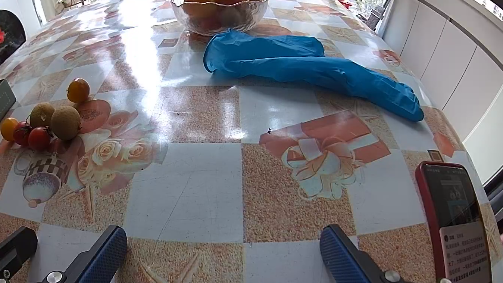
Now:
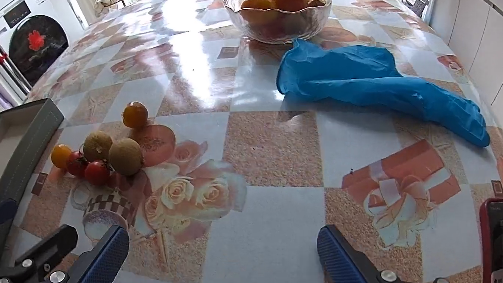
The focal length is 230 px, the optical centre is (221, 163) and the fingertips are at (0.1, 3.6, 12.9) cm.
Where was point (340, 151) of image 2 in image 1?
[260, 115]
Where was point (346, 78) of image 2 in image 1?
[270, 57]
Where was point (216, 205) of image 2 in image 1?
[140, 160]
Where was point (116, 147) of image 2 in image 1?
[58, 111]
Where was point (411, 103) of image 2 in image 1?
[334, 79]
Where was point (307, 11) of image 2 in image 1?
[241, 4]
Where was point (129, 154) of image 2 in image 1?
[68, 119]
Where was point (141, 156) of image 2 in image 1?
[78, 122]
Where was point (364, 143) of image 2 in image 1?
[285, 111]
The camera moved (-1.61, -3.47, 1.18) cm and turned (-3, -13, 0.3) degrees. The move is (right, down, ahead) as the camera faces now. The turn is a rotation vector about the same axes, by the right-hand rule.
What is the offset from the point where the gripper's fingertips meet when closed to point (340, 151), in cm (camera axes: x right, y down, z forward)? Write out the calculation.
In image 1: (260, 115)
Lens distortion: significant, but it mostly cancels in the depth
With the camera's turn undone = (260, 115) rotated by (3, 13, -0.3) degrees = (317, 98)
Parallax in y = 98 - 151 = -53 px
Pixels from centre = 98 - 163 = -65 px
Depth = (focal length * move down - pixels from centre * move ahead) / parallax = (230 * (-3.47) - (-65) * 1.18) / (-53) = (-798.1 - (-76.7)) / (-53) = -721.4 / (-53) = 13.6 cm
Right of the camera: about 7.8 cm
Down from the camera: about -0.8 cm
Offset = (right, down, depth) - fingertips = (7.8, -0.8, 13.6) - (0.1, 3.6, 12.9) = (7.7, -4.4, 0.7) cm
Between the fingers? no
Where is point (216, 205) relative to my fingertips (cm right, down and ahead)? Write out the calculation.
In image 1: (140, 160)
Lens distortion: small
With the camera's turn undone = (140, 160) rotated by (3, 13, -0.3) degrees = (195, 149)
Parallax in y = 149 - 205 = -56 px
Pixels from centre = 149 - 163 = -14 px
Depth = (focal length * move down - pixels from centre * move ahead) / parallax = (230 * (-3.47) - (-14) * 1.18) / (-56) = (-798.1 - (-16.52)) / (-56) = -781.58 / (-56) = 14.0 cm
Right of the camera = (x - centre x) * depth / focal length = (216 - 221) * 14.0 / 230 = -0.3 cm
Down from the camera = (y - centre y) * depth / focal length = (205 - 163) * 14.0 / 230 = 2.6 cm
Offset = (right, down, depth) - fingertips = (-0.3, 2.6, 14.0) - (0.1, 3.6, 12.9) = (-0.4, -1.0, 1.1) cm
Between the fingers? maybe
